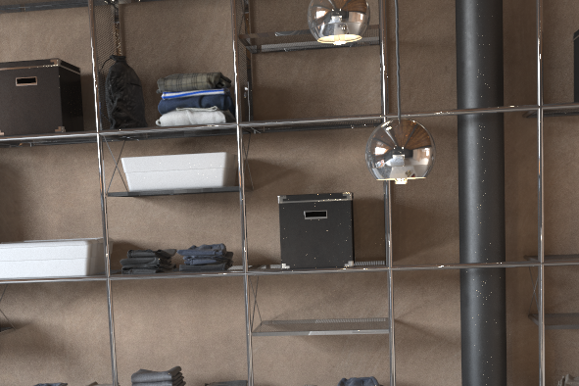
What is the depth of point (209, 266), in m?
3.593
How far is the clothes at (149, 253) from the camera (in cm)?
365.8
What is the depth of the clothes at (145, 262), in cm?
367.1
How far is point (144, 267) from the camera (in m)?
3.632
